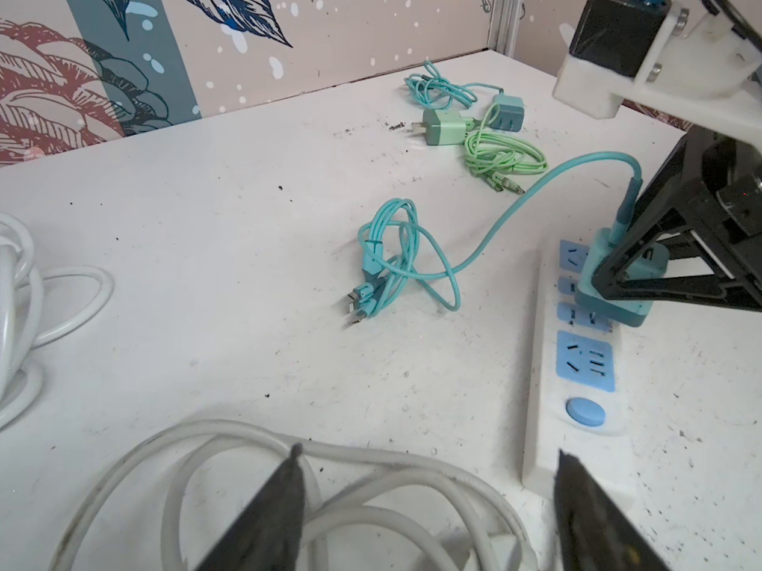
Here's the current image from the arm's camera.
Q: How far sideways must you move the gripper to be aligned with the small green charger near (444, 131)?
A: Right by 1.1 inches
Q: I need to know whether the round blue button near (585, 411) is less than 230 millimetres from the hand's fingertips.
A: Yes
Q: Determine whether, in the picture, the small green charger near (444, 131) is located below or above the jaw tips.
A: Above
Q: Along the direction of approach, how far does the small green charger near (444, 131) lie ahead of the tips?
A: 16.4 inches
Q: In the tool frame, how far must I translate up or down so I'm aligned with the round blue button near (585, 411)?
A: Down by 3.5 inches
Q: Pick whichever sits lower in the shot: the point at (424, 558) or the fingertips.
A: The point at (424, 558)
